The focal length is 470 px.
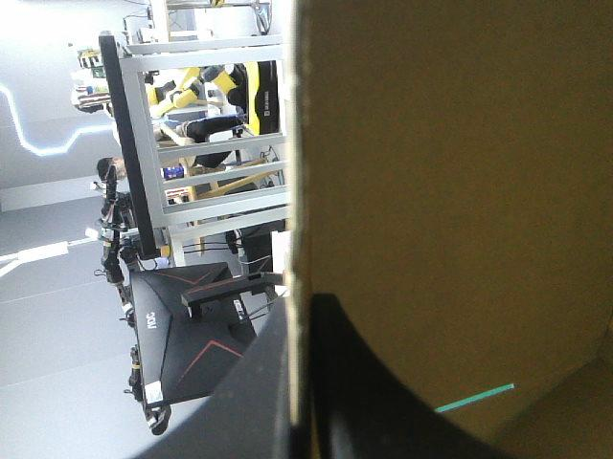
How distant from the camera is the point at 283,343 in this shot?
0.299ft

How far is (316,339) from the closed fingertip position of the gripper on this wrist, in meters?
0.025

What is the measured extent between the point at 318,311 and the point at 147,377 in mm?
1638

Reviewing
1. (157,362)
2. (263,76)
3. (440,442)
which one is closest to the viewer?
(440,442)

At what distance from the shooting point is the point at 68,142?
5.065 metres

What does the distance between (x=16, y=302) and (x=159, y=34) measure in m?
2.797

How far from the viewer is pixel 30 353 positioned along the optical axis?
344.2 cm

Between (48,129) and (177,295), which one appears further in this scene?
(48,129)

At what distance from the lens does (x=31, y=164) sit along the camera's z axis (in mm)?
5018

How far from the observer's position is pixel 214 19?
509.1cm

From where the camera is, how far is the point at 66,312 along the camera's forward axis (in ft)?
12.305

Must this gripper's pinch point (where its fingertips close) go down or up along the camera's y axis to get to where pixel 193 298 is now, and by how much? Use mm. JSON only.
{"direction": "down", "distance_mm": 299}

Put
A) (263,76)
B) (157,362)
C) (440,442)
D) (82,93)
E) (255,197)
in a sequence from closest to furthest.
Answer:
(440,442), (157,362), (255,197), (82,93), (263,76)

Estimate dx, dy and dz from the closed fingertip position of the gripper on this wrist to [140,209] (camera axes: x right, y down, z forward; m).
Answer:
(-0.699, -0.016, 1.925)

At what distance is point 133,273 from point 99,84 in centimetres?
156.7

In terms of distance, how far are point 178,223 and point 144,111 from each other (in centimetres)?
52.4

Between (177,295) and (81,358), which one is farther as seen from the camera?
(81,358)

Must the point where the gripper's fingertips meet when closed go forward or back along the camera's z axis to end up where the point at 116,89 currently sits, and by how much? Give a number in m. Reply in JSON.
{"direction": "forward", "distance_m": 1.766}

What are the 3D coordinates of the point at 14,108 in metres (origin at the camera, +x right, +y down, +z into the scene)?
(-2.869, -0.979, 4.778)

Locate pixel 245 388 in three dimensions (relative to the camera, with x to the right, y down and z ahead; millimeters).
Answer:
(-9, 29, 76)

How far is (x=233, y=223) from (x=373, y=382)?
2.359 meters

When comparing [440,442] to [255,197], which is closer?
[440,442]

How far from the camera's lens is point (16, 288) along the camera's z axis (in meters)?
4.044

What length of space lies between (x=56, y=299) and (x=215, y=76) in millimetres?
2595

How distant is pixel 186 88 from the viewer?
4818 mm

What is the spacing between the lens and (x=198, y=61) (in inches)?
79.64

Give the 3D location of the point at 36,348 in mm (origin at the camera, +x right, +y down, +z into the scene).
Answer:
(-1924, 1035, 3469)
